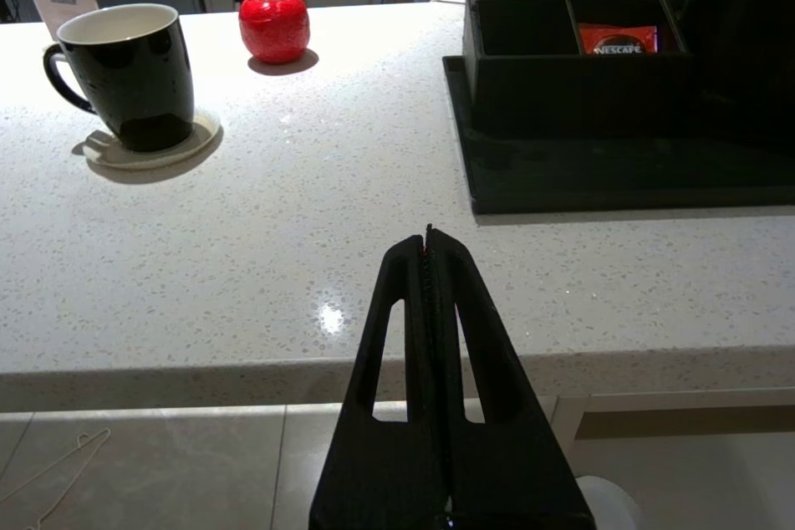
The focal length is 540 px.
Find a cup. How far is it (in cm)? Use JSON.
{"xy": [121, 45], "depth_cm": 38.0}
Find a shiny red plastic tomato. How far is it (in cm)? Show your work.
Location: (273, 16)
Opposite edges: (240, 28), (309, 22)
Size in the image = √((309 - 240)² + (28 - 22)²) = 69 px
Physical size ≈ 7.1 cm
Depth = focal length · physical size / size in the image = 540 · 7.1 / 69 = 55.6 cm
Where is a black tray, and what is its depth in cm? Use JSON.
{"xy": [559, 175], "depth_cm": 38.1}
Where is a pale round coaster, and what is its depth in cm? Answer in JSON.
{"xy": [106, 151], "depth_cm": 45.1}
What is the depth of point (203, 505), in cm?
107.5
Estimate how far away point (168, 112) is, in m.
0.430
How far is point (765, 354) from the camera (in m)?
0.271
